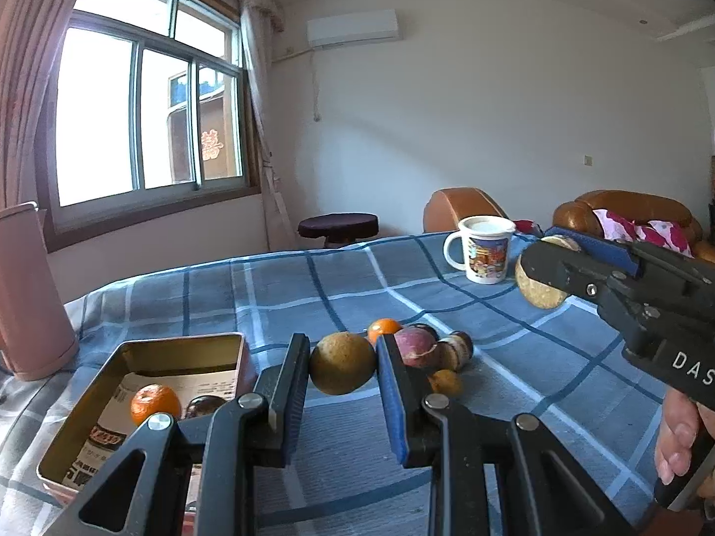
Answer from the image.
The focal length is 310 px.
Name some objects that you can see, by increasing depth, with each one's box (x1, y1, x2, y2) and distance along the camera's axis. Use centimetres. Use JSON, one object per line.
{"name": "white printed mug", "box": [443, 216, 516, 284], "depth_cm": 44.1}
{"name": "brown leather sofa", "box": [423, 187, 507, 233], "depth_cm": 151.6}
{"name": "white air conditioner", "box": [307, 9, 400, 49], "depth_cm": 200.1}
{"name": "dark brown stool", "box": [298, 213, 379, 248], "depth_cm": 220.9}

